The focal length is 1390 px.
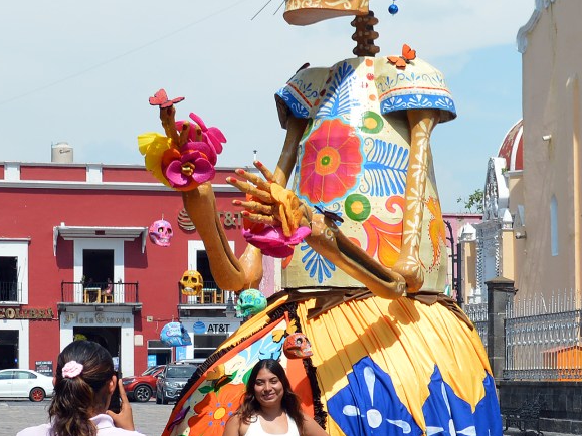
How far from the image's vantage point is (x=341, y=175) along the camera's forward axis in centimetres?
722

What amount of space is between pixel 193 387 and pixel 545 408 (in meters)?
16.7

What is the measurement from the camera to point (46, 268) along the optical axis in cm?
4838

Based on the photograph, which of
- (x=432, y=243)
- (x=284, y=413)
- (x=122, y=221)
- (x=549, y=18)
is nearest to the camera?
(x=284, y=413)

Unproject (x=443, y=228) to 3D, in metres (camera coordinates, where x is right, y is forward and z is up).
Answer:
(0.82, 7.52, -0.06)

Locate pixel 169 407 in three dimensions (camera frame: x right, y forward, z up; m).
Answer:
(-3.11, 35.66, -4.85)

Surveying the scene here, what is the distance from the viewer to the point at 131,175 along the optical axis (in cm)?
4932

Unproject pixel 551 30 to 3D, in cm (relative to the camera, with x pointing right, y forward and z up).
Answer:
(596, 3198, 429)

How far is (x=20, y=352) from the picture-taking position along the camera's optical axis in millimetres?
48180

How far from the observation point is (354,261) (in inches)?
255

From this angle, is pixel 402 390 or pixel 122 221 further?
pixel 122 221

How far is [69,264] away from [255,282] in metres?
41.5

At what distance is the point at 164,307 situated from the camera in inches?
1924

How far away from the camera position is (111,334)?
4870 cm

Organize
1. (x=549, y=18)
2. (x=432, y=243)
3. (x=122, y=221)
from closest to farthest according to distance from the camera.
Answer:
(x=432, y=243)
(x=549, y=18)
(x=122, y=221)

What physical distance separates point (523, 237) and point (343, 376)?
91.0 feet

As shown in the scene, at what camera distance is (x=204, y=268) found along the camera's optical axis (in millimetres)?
51655

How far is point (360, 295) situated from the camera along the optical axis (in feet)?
23.3

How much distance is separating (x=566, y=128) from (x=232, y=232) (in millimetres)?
20669

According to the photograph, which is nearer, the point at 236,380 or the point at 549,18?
the point at 236,380

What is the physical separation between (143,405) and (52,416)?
3339 centimetres

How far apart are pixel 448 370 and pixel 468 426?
30 cm

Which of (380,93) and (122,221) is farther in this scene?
(122,221)
